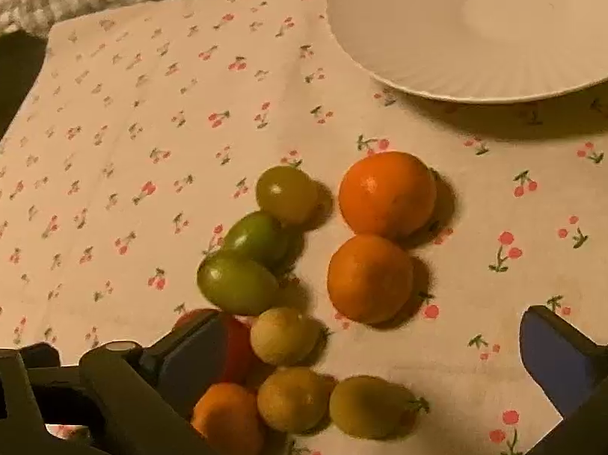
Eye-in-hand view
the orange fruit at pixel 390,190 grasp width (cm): 4
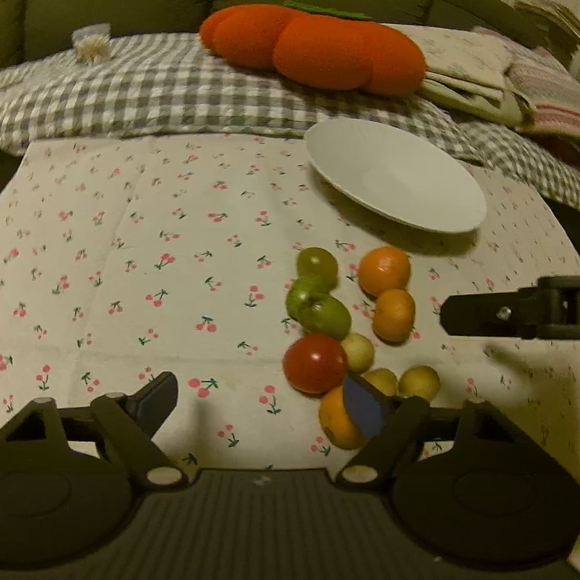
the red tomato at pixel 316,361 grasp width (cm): 4
